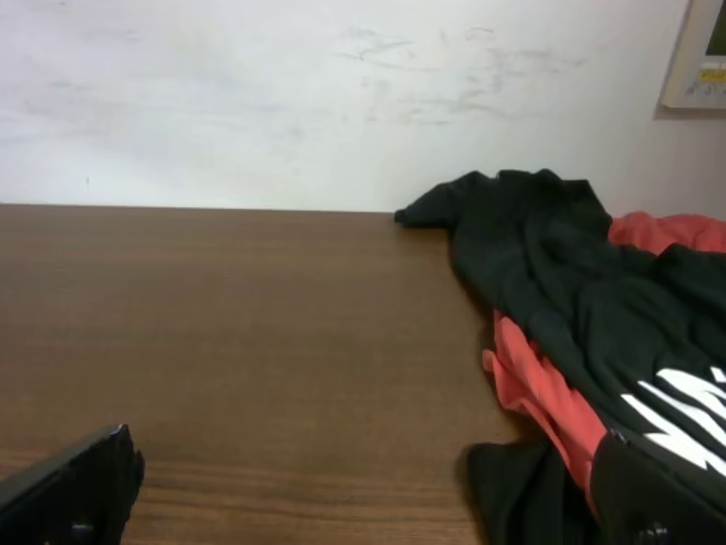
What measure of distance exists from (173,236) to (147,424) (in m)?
0.284

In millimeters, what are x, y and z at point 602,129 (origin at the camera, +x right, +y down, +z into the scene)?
(281, -167, 570)

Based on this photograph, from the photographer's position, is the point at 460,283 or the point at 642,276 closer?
the point at 642,276

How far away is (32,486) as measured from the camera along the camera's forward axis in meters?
0.067

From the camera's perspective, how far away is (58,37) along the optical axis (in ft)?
1.740

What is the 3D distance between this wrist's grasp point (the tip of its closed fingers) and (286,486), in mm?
209

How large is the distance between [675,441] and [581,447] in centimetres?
4.9

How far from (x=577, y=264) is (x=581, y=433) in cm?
20.5

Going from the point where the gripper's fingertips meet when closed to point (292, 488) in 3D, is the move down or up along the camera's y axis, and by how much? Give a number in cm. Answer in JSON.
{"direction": "down", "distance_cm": 8.8}

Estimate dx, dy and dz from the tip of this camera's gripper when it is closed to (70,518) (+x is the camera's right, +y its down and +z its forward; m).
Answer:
(-0.045, 0.003, -0.019)

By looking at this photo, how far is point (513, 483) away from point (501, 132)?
42.4 centimetres

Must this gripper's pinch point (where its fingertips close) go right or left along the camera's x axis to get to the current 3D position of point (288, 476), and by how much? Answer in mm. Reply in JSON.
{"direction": "left", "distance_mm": 44}

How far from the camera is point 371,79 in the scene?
1.797 ft

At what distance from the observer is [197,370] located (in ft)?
1.194

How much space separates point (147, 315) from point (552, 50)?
492mm

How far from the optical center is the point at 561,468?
271 millimetres

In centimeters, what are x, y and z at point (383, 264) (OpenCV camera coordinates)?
(2.2, -0.9, 51.1)

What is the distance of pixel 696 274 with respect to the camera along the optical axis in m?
0.375

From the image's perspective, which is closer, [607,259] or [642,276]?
[642,276]

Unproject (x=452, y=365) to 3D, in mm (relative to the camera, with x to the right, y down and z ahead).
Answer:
(69, 71, 374)

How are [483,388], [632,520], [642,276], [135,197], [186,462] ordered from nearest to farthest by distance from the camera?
[632,520], [186,462], [483,388], [642,276], [135,197]

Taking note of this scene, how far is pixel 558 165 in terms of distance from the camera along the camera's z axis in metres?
0.593

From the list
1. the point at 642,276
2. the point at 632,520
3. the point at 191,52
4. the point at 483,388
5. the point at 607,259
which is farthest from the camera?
the point at 191,52

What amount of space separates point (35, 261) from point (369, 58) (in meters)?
0.411

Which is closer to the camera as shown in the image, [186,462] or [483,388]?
[186,462]

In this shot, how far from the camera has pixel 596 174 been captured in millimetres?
598

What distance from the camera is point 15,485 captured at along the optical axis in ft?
0.219
